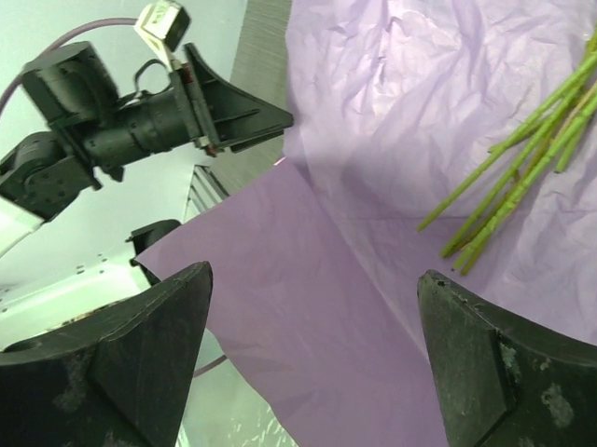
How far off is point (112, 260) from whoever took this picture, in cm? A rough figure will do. Estimated at 51 cm.
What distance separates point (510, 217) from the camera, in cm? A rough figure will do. It's about 26 cm away.
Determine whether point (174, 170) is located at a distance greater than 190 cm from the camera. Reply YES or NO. NO
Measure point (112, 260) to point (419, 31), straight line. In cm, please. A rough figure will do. roughly 43 cm
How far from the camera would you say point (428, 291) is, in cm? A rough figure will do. That's 13 cm.
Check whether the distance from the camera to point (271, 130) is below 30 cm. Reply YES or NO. NO
